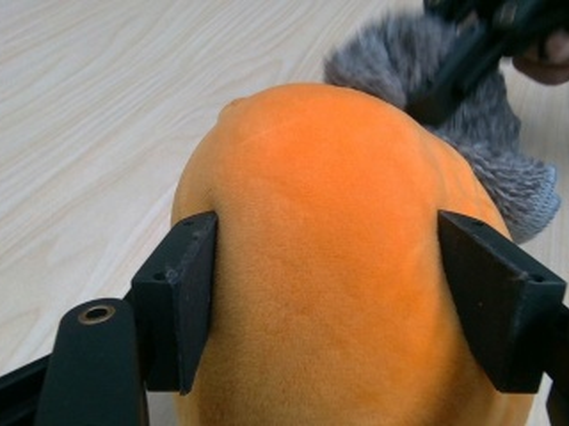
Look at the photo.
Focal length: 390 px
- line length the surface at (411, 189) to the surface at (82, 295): 15 cm
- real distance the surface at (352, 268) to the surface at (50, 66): 29 cm
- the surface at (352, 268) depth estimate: 8 cm
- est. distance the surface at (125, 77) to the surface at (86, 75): 3 cm
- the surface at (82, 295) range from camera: 18 cm
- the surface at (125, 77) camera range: 28 cm
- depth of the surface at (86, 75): 28 cm
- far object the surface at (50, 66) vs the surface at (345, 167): The surface at (50, 66)
